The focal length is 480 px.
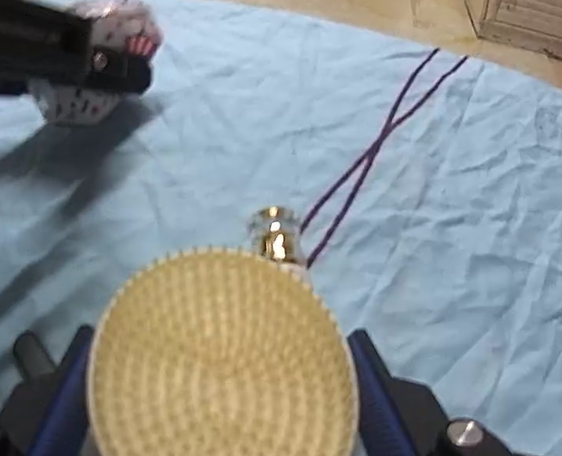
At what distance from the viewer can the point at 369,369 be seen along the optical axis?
4.17 inches

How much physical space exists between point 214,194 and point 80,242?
2.10 inches

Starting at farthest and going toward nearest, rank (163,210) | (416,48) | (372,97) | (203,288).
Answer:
(416,48) > (372,97) > (163,210) > (203,288)

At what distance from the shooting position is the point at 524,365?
13.8 centimetres

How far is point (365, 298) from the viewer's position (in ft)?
0.504

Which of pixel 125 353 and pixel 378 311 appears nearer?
pixel 125 353

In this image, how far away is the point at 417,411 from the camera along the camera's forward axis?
89 millimetres

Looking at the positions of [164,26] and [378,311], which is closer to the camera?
[378,311]

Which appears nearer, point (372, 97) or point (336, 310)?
point (336, 310)

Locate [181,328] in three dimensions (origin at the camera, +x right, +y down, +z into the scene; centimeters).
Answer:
(-2.3, 2.4, 11.1)

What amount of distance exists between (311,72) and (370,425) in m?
0.180

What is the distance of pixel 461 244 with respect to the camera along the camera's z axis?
0.551 ft

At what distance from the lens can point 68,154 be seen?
0.195m

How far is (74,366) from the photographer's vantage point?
9.6cm

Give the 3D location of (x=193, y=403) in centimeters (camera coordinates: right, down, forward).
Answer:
(-1.9, 3.9, 10.1)

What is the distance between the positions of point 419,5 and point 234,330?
216.8cm

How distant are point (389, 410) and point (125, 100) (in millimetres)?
188

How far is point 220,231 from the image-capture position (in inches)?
6.68

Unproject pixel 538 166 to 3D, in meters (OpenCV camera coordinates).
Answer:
(0.117, -0.027, 0.194)

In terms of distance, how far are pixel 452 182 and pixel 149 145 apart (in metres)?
0.127

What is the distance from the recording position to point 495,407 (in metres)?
0.130

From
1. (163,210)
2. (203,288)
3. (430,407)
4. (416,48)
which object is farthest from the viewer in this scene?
(416,48)
